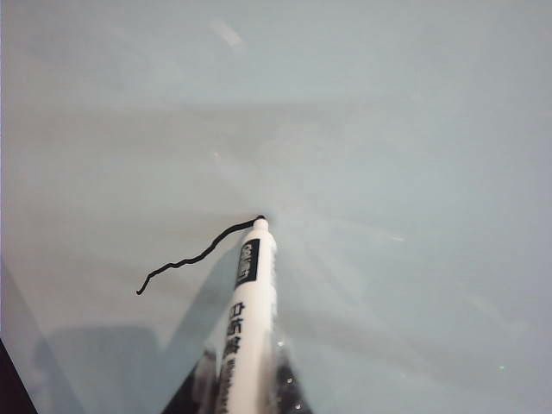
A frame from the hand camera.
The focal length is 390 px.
the spot at pixel (298, 240) ↔ the pen at (246, 318) distance - 9 centimeters
the spot at pixel (156, 163) range from camera - 22 centimeters
the pen at (246, 318) camera range - 11 centimeters
camera-to-spot at pixel (298, 240) distance - 19 centimeters
the spot at pixel (173, 218) depth - 22 centimeters
the spot at pixel (360, 189) camera depth - 18 centimeters
the spot at pixel (208, 318) to the spot at pixel (360, 189) straight line - 11 centimeters
